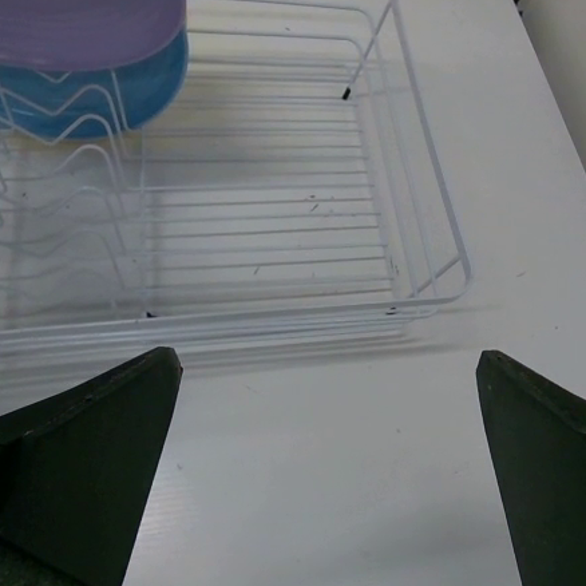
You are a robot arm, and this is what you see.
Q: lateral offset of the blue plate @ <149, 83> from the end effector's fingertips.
14.5 centimeters to the left, more or less.
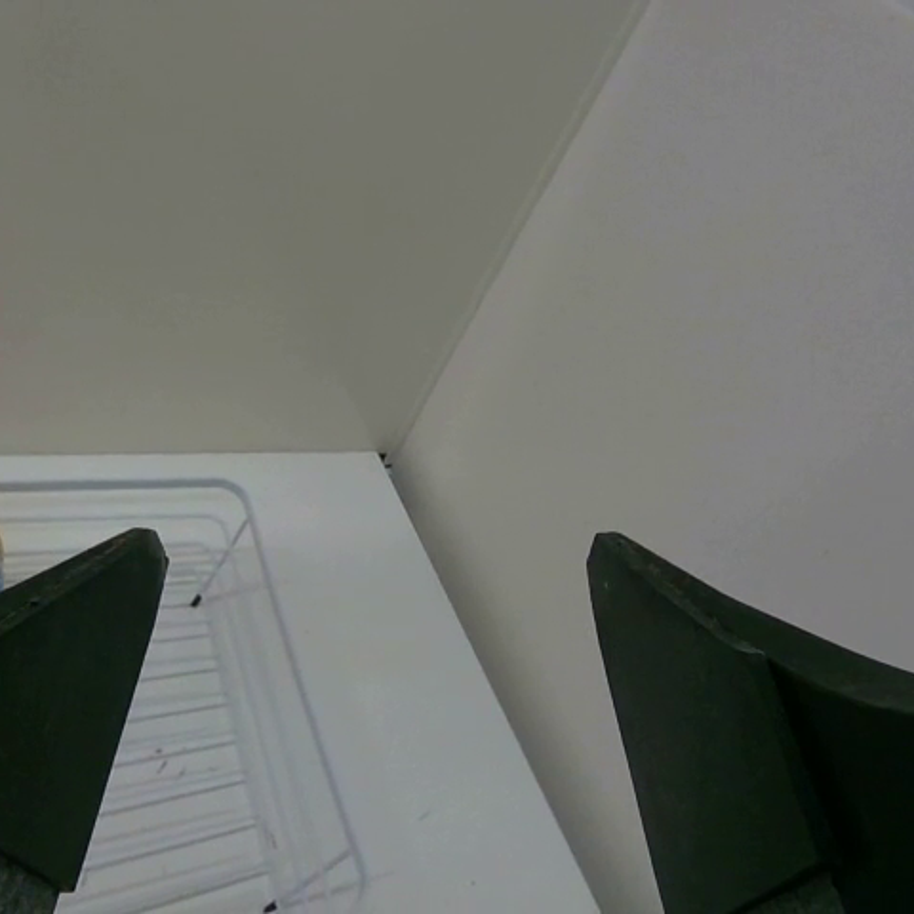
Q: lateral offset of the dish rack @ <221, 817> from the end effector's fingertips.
11.6 centimeters to the left, more or less.
